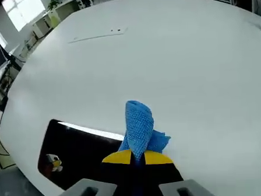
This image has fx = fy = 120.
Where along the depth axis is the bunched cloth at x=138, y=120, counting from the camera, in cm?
The depth is 11.0 cm.

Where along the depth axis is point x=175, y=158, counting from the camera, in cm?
The depth is 18.7 cm.

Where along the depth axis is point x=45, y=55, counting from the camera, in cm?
The depth is 52.6 cm.

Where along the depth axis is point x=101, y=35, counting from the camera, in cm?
The depth is 45.1 cm.

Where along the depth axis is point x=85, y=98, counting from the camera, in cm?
The depth is 29.8 cm.

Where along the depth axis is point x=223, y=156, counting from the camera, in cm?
The depth is 16.0 cm.

